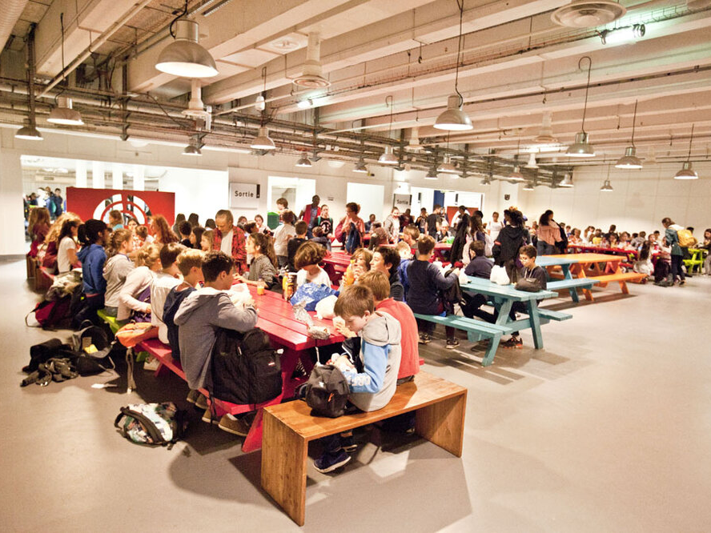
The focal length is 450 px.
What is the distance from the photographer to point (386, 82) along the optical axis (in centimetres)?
697

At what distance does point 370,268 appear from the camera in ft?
14.7

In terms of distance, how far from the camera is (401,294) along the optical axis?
462 cm

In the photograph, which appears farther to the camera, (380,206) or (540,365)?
(380,206)

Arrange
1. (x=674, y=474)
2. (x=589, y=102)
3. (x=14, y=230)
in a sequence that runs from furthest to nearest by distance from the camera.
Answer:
(x=14, y=230)
(x=589, y=102)
(x=674, y=474)

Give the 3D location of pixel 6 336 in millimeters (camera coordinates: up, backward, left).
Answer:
(-820, -5212, 4094)

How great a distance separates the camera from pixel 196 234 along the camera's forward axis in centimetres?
672

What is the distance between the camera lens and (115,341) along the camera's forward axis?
455 cm

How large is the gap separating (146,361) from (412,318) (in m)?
2.81

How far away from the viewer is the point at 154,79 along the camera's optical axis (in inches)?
288

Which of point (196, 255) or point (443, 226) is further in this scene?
point (443, 226)

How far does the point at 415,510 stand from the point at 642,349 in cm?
493

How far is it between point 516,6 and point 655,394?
397 centimetres

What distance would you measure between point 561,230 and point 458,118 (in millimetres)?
6515

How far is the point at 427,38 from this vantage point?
5.14m

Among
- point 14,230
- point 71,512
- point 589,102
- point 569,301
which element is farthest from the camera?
point 14,230

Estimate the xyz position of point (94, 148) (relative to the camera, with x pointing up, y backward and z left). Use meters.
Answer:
(3.08, -11.64, 6.81)

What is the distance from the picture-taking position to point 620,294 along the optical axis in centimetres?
1013

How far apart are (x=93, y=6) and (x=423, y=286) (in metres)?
4.63

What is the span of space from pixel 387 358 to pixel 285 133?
31.6 feet

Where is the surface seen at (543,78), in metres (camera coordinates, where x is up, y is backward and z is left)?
(2.82, -6.83, -2.81)

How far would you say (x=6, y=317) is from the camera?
6.00 meters

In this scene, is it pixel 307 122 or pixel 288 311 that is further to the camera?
pixel 307 122
